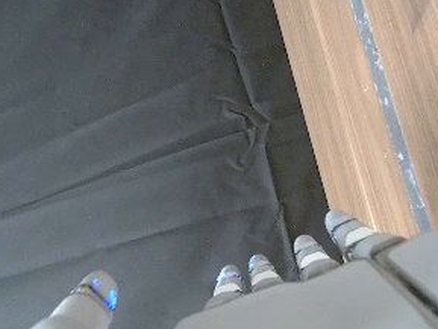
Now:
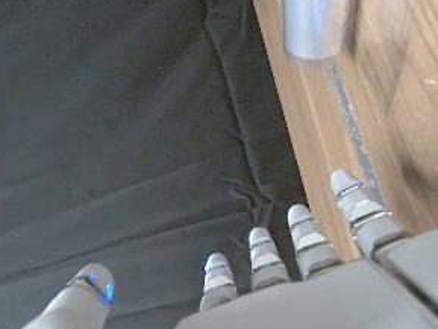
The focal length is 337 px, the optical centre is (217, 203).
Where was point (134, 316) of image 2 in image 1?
[135, 243]
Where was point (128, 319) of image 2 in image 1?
[129, 246]
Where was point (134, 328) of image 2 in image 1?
[136, 255]
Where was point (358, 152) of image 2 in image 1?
[371, 67]
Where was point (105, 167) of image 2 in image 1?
[87, 91]
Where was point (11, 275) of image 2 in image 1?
[5, 211]
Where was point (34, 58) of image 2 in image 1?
out of view
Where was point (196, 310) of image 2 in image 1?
[196, 233]
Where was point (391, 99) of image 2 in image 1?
[421, 6]
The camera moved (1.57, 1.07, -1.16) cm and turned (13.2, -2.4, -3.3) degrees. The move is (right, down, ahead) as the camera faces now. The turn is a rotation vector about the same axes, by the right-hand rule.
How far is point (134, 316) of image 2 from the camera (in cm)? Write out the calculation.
Match in image 1: (135, 243)
Lens distortion: small, but non-square pixels can throw off triangulation
Estimated depth ≈ 51.6 cm
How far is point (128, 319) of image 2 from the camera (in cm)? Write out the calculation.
Match in image 1: (129, 246)
Lens distortion: small, but non-square pixels can throw off triangulation
Estimated depth ≈ 51.6 cm
